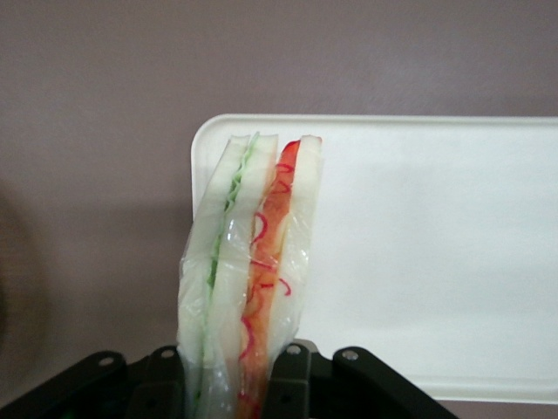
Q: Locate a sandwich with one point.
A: (248,279)
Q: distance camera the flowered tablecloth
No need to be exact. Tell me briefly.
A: I'd need a view that shows the flowered tablecloth, and this one doesn't.
